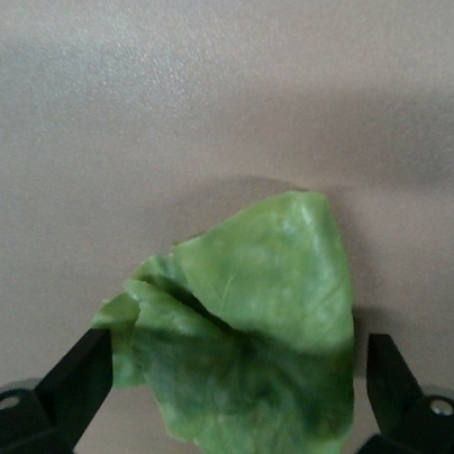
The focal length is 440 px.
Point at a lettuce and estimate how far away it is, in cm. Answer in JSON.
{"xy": [233, 324], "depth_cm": 13.4}
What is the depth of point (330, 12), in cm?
13.2
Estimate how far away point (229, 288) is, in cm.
13.0
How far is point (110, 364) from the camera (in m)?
0.150
